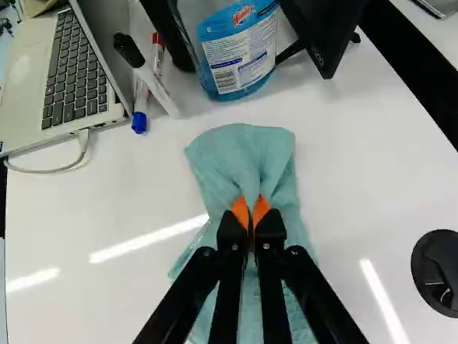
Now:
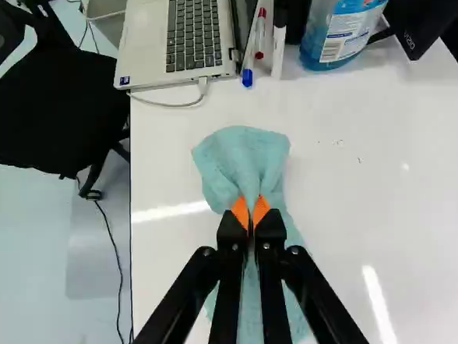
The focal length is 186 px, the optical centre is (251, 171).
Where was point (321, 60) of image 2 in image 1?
[220, 92]
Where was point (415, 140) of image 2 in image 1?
[344, 175]
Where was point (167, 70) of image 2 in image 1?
[43, 127]
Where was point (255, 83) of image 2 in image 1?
[150, 127]
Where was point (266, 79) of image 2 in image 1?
[166, 120]
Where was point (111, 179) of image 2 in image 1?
hidden
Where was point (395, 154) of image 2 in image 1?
[321, 197]
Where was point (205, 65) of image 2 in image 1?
[86, 113]
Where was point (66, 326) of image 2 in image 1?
out of view
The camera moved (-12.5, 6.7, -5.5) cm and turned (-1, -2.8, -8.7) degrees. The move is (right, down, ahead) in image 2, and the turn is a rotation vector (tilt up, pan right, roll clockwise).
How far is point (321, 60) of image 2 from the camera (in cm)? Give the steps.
Match in image 1: (220, 92)
Lens distortion: small
With the camera's turn undone = (220, 92) rotated by (1, 2.8, 8.7) degrees = (242, 85)
Parallax in x = 242 - 321 = -79 px
Pixels from centre = 242 - 251 = -9 px
Depth = (focal length × move right - pixels from centre × move ahead) / parallax = (186 × (-12.5) - (-9) × (-5.5)) / (-79) = (-2325 - 49.5) / (-79) = -2374.5 / (-79) = 30.1 cm
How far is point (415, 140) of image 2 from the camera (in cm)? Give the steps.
Match in image 1: (344, 175)
Lens distortion: small
With the camera's turn undone = (344, 175) rotated by (1, 2.8, 8.7) degrees = (354, 187)
Parallax in x = 354 - 415 = -61 px
Pixels from centre = 354 - 251 = 103 px
Depth = (focal length × move right - pixels from centre × move ahead) / parallax = (186 × (-12.5) - 103 × (-5.5)) / (-61) = (-2325 - (-566.5)) / (-61) = -1758.5 / (-61) = 28.8 cm
